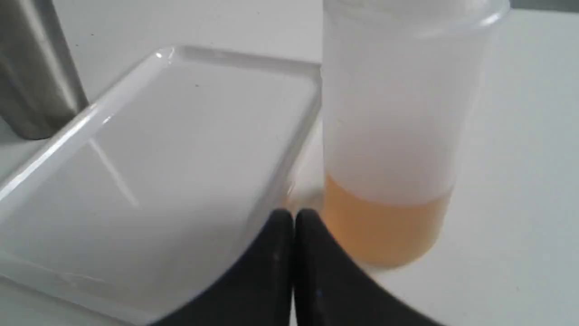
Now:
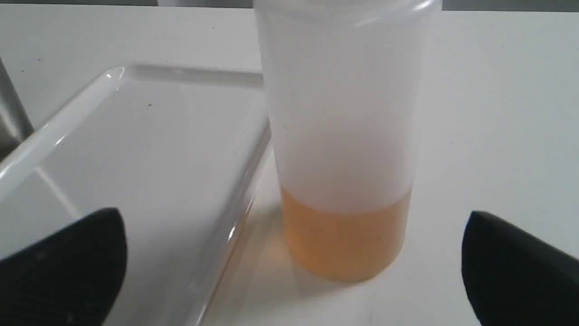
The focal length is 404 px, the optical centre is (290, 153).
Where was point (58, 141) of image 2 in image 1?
[109, 115]
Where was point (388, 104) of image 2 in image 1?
[444, 105]
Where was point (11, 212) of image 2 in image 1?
[68, 179]
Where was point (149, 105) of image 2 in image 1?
[193, 86]
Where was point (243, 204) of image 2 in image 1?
[284, 187]
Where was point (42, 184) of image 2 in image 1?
[96, 156]
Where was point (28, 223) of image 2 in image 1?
[84, 191]
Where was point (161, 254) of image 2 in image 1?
[207, 229]
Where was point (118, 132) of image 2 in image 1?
[165, 111]
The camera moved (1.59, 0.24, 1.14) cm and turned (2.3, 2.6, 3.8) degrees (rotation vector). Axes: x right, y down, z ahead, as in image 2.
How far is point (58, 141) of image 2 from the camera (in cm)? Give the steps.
In image 1: (109, 115)
Lens distortion: small
Without the rotation = (109, 115) rotated by (-2.3, -2.6, -3.8) degrees = (85, 144)
Shift in x = 85 − 58 = 27 px
Pixels from centre = 85 − 290 = -205 px
Depth = (focal length × move right − pixels from centre × move ahead) ÷ shift = (404 × 1.59 − (-205) × 1.14) ÷ 27 = (642.36 − (-233.7)) ÷ 27 = 876.06 ÷ 27 = 32.4 cm
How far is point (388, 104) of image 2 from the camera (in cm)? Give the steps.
In image 1: (444, 105)
Lens distortion: small
Without the rotation = (444, 105) rotated by (-2.3, -2.6, -3.8) degrees = (420, 113)
Shift in x = 420 − 388 = 32 px
Pixels from centre = 420 − 290 = 130 px
Depth = (focal length × move right − pixels from centre × move ahead) ÷ shift = (404 × 1.59 − 130 × 1.14) ÷ 32 = (642.36 − 148.2) ÷ 32 = 494.16 ÷ 32 = 15.4 cm
